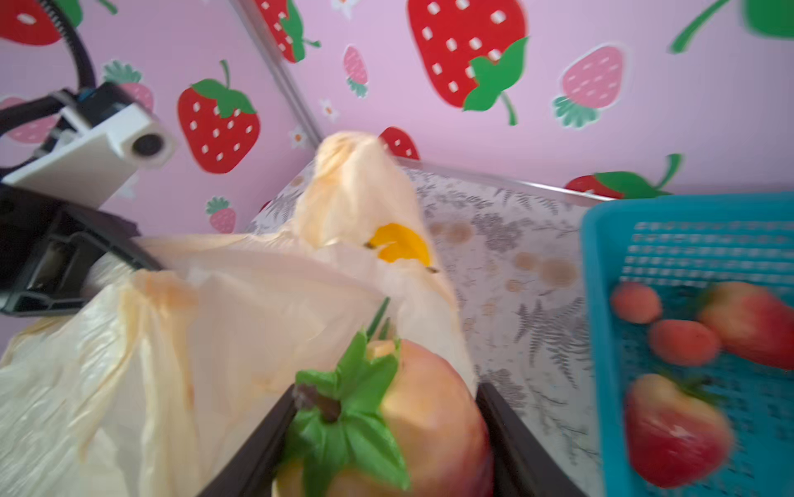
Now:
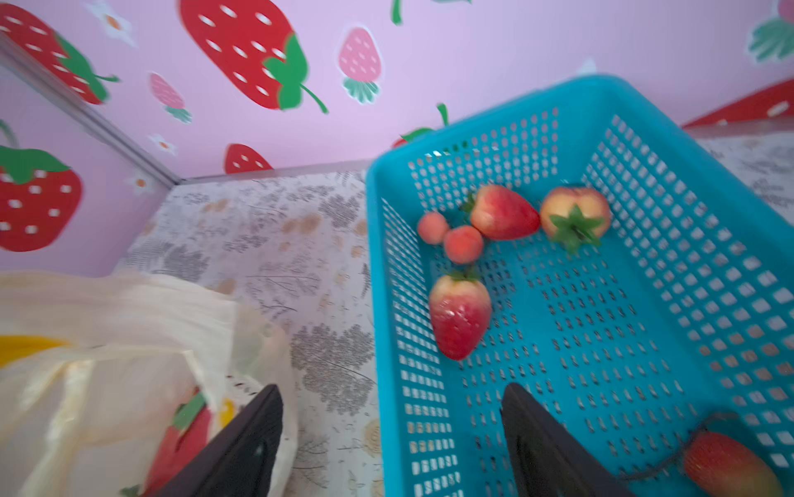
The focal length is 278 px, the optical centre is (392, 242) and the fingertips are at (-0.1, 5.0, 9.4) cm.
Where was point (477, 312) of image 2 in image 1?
[716, 448]
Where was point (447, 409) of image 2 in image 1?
out of view
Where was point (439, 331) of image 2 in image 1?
[641, 442]
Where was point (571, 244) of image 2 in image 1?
out of view
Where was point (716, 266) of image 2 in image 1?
out of view
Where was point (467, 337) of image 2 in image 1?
[686, 469]
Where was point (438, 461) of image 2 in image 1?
out of view
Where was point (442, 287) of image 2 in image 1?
[662, 393]
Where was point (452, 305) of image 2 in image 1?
[676, 423]
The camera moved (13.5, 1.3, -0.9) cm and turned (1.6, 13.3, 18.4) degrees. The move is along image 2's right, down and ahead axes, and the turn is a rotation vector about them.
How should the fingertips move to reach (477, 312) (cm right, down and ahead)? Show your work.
Match in image 1: (716, 448)
Lens distortion: small
With the camera's turn undone = (716, 448) rotated by (-1.6, -13.3, -18.4) degrees = (634, 332)
Disparity in x = 634 - 477 = 157 px
Pixels from centre = 634 - 392 = 242 px
Depth = (focal length · move right - pixels from centre · move ahead) / disparity = (278 · 13.5 - 242 · (-0.9)) / 157 = (3753 - (-217.8)) / 157 = 3970.8 / 157 = 25.3 cm
Right of the camera ≈ 7.7 cm
Down from the camera ≈ 6.0 cm
Offset = (right, down, depth) - fingertips = (7.7, 6.0, 25.3) - (-0.1, 5.0, 9.4) = (7.8, 1.0, 15.9) cm
Would the fingertips close on that exact spot? no
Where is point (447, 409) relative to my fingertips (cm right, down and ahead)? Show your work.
Match in image 1: out of view, so can't triangulate
Depth by eye ≈ 25.2 cm
Right of the camera ≈ 5.0 cm
Down from the camera ≈ 14.2 cm
Offset = (right, down, depth) - fingertips = (5.0, 14.2, 25.2) - (-0.1, 5.0, 9.4) = (5.1, 9.2, 15.8) cm
Would the fingertips close on that exact spot? no
